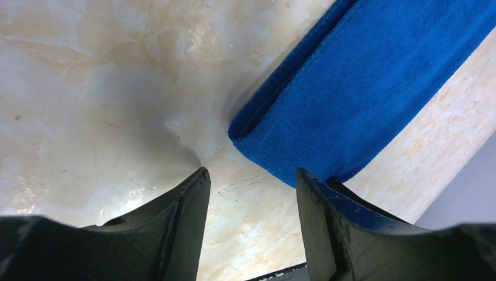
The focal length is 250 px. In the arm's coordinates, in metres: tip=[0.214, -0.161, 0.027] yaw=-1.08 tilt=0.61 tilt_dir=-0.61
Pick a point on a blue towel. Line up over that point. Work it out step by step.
Blue towel: pixel (383, 50)
Going straight down, the gripper lands at: (236, 156)
Offset right in the image ≈ 0.107 m
Offset up in the image ≈ 0.056 m
Image right, in the arm's axes = (cos(yaw), sin(yaw)) = (cos(-1.08), sin(-1.08)) = (0.471, -0.882)
Image up, in the arm's axes = (-sin(yaw), cos(yaw)) = (0.882, 0.471)
Move = offset right × image right + offset up × image up = 0.107 × (0.471, -0.882) + 0.056 × (0.882, 0.471) = (0.100, -0.068) m
New position = tip + move = (0.214, -0.161) + (0.100, -0.068) = (0.314, -0.229) m
Length of the move = √(0.100² + (-0.068)²) = 0.121 m
Already lined up (within 0.02 m)? 0.121 ≥ 0.02, so no
